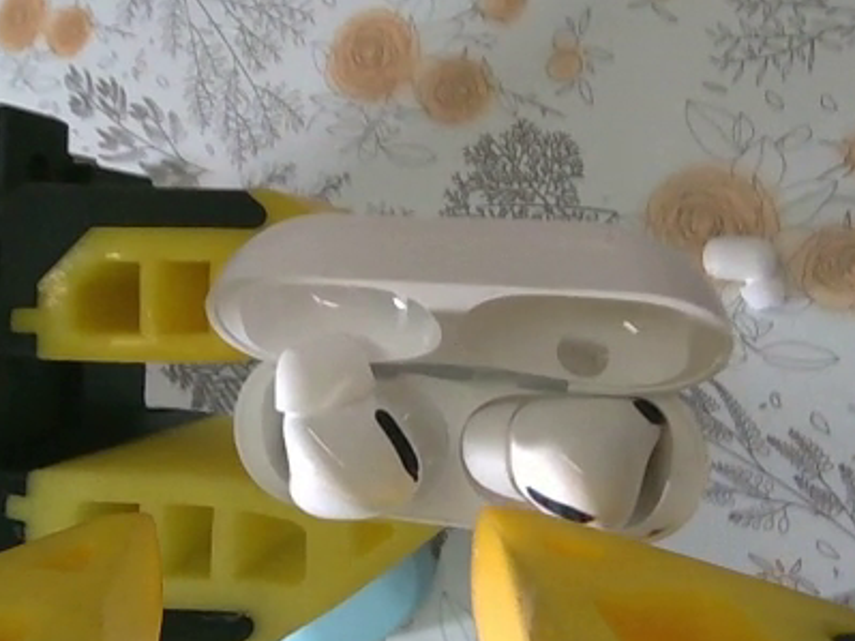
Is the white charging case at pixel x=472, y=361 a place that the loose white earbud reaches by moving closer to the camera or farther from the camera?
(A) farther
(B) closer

(B)

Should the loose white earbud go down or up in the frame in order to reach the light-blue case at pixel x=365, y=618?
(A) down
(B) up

(A)

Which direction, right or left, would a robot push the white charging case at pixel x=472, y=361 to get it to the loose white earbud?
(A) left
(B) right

(B)

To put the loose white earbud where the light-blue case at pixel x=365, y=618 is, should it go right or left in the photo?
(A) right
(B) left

(B)

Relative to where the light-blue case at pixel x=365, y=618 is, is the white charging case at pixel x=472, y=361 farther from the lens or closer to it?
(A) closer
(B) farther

(A)

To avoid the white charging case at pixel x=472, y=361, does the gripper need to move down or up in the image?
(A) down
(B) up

(A)

